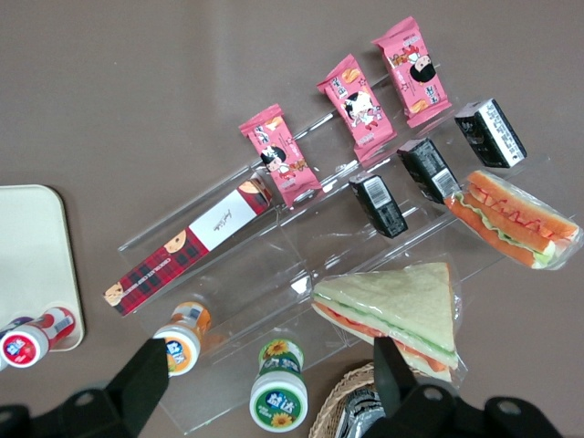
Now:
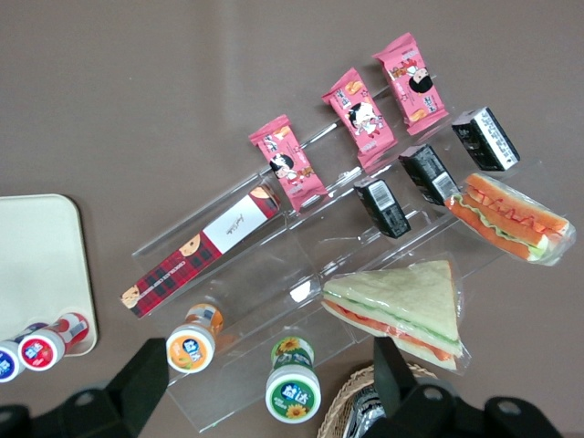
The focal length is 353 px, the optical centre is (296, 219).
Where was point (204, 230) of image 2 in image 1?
[191, 226]
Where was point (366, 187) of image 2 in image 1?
[361, 183]
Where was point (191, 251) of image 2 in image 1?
[176, 248]
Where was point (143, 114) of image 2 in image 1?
[129, 101]
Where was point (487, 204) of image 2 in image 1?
[490, 205]
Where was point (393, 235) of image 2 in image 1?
[389, 235]
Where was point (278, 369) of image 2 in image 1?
[264, 375]
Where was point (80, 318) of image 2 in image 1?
[66, 313]
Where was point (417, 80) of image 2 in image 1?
[419, 69]
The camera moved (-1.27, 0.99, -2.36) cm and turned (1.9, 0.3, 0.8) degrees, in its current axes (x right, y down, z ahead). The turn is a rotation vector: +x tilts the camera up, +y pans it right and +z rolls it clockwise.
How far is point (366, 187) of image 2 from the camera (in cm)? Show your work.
Same point in image 1: (361, 183)
Lens distortion: small
Corrected for the turn = (361, 183) rotated by (-1.9, -0.3, -0.8) degrees = (358, 194)
Shift in x = 358 − 366 = -8 px, too small to triangulate
Depth by eye ≈ 40.3 cm
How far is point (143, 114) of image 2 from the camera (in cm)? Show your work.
Same point in image 1: (129, 101)
Lens distortion: small
Corrected for the turn = (129, 101) rotated by (-1.9, -0.3, -0.8) degrees = (127, 116)
Shift in x = 127 − 143 = -16 px
Pixels from centre = 127 − 296 = -169 px
Depth = (focal length × move right − pixels from centre × move ahead) ÷ shift = (353 × (-1.27) − (-169) × (-2.36)) ÷ (-16) = (-448.31 − 398.84) ÷ (-16) = -847.15 ÷ (-16) = 52.9 cm
